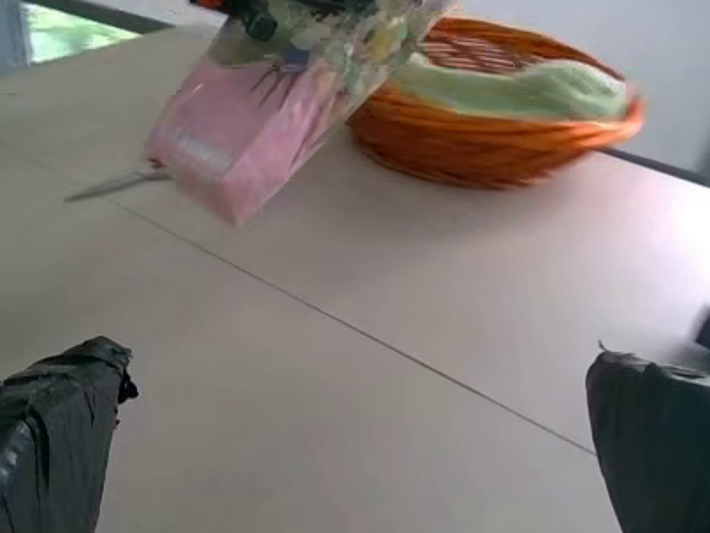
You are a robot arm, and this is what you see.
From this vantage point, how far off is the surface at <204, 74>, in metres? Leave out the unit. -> 0.341
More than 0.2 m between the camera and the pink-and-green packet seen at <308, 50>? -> Yes
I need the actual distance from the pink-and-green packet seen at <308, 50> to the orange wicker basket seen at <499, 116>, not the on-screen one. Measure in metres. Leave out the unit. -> 0.199
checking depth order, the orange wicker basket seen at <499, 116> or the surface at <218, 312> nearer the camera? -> surface at <218, 312>
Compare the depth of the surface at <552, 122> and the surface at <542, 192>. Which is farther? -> surface at <542, 192>
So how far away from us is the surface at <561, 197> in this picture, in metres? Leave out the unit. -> 0.579
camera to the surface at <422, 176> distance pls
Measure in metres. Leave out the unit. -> 0.564
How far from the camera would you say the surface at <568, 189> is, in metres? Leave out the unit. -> 0.594
